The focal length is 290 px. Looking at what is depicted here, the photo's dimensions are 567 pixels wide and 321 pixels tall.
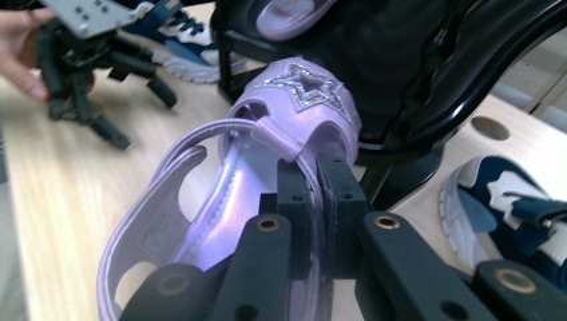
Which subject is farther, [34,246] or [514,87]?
[514,87]

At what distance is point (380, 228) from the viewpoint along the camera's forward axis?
69mm

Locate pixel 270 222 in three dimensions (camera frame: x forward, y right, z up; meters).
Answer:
(0.072, -0.003, -0.016)

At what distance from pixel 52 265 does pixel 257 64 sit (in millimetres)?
321

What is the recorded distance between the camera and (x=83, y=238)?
24.3 centimetres

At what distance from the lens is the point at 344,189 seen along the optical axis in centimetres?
8.3

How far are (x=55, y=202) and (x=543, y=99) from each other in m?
1.680

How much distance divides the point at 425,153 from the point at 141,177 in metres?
0.259

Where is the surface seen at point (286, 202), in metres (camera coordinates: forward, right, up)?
(0.079, 0.001, -0.011)

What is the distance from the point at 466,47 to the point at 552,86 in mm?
1417

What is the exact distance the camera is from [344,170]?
0.309 feet

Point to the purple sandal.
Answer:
(221, 221)

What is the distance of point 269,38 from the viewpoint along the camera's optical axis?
0.264 metres

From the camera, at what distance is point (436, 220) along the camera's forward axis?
283 millimetres

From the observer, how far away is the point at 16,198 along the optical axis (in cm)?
26.4

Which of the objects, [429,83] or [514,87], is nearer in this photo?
[429,83]

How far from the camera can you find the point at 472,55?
0.692ft

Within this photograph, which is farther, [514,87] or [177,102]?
[514,87]
